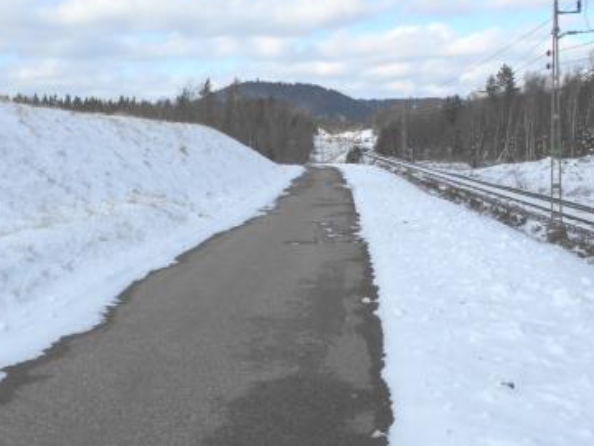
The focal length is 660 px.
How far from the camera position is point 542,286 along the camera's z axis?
10815mm

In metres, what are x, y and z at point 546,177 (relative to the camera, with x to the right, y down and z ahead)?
(15.19, -2.84, 42.39)

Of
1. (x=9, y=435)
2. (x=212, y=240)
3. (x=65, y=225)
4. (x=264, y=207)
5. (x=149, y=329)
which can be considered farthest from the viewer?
(x=264, y=207)

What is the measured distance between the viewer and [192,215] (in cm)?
2020

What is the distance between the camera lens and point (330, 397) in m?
6.32

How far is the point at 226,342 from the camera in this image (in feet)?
25.8

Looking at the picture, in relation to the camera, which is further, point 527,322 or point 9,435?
point 527,322

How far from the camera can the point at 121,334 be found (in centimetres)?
799

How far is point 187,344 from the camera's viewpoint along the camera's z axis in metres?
7.71

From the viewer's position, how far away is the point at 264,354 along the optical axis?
751cm

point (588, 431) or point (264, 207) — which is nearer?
point (588, 431)

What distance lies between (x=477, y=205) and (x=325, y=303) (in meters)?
18.5

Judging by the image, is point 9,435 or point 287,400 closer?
point 9,435

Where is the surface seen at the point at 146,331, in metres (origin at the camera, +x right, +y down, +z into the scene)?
(-1.89, 1.35, 8.16)

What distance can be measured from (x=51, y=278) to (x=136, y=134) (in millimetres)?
20465

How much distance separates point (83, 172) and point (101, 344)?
14.7 meters

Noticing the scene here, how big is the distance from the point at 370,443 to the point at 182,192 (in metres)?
22.0

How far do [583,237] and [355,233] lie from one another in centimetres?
584

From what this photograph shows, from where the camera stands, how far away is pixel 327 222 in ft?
67.8

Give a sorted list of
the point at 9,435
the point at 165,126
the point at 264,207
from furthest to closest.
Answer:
the point at 165,126 > the point at 264,207 > the point at 9,435

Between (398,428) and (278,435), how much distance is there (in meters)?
1.00

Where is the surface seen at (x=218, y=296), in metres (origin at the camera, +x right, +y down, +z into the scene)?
(-1.22, 1.13, 10.20)

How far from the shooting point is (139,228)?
50.4 ft
